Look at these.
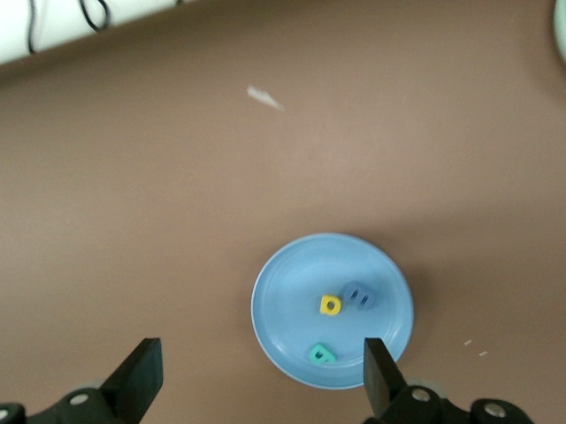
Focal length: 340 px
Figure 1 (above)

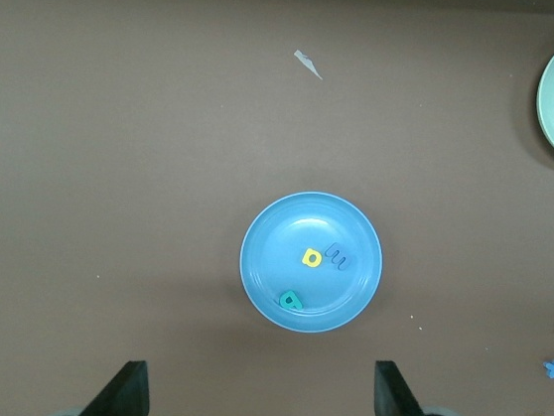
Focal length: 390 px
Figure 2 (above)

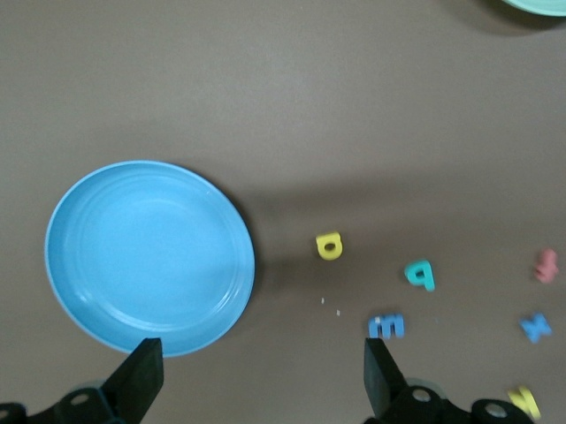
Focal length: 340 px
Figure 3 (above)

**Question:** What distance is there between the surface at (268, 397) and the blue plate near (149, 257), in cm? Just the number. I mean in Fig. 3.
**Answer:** 20.6

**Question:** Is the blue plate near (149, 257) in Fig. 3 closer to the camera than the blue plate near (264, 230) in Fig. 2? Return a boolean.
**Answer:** True

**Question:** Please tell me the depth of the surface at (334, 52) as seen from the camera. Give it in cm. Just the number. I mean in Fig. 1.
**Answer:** 41.8

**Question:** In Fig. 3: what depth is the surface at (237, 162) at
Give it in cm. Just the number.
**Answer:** 32.8

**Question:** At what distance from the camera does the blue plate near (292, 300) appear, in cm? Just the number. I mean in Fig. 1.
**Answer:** 44.8

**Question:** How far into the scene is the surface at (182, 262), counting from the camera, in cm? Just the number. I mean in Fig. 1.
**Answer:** 47.8

